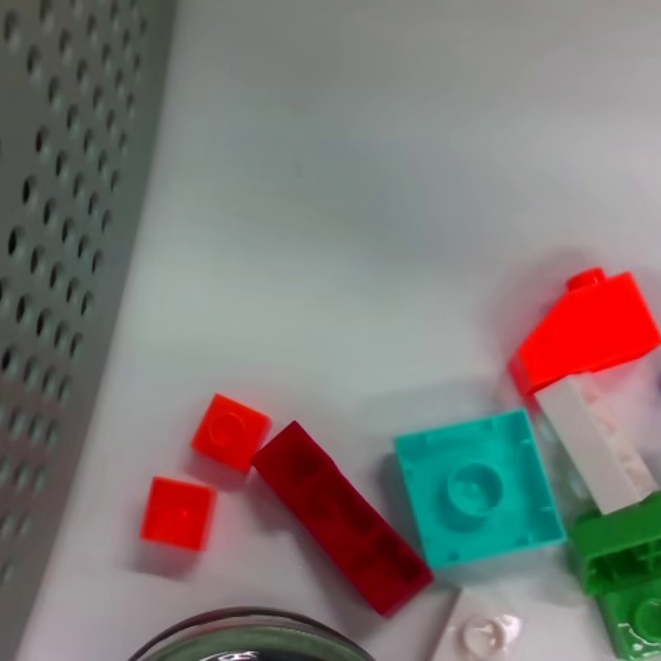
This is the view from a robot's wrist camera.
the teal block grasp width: 3.1 cm.
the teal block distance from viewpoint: 19.9 cm.
